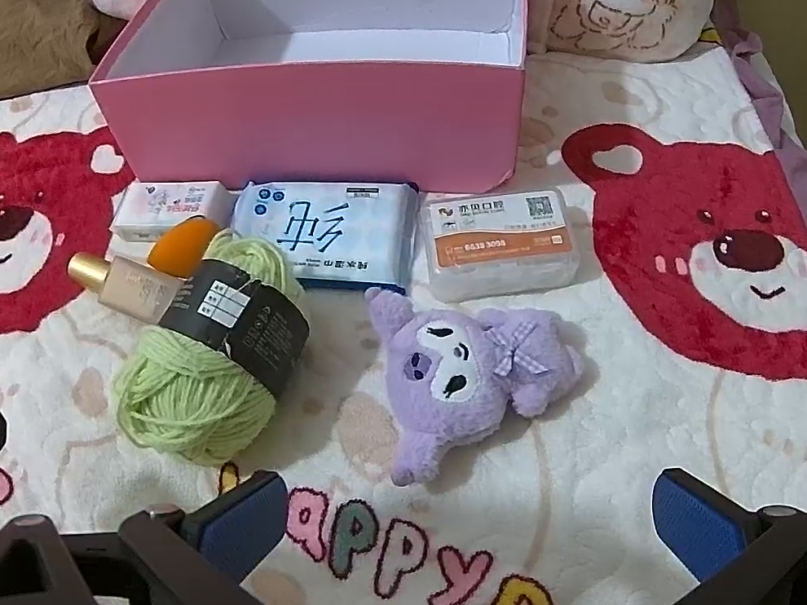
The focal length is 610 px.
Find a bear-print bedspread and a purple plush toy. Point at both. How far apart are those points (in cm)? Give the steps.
Bear-print bedspread: pixel (722, 322), depth: about 35.0 cm
Purple plush toy: pixel (456, 369), depth: about 29.7 cm
Gap across the image: about 16.3 cm
Depth gap = 35.0 - 29.7 = 5.3 cm
Straight-line distance = sqrt(gap across the image^2 + depth gap^2) = sqrt(16.3^2 + 5.3^2) = 17.1 cm
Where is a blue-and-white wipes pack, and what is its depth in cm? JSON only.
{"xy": [342, 233], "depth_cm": 36.9}
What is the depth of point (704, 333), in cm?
34.7
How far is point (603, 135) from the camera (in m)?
0.431
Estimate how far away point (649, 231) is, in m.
0.384
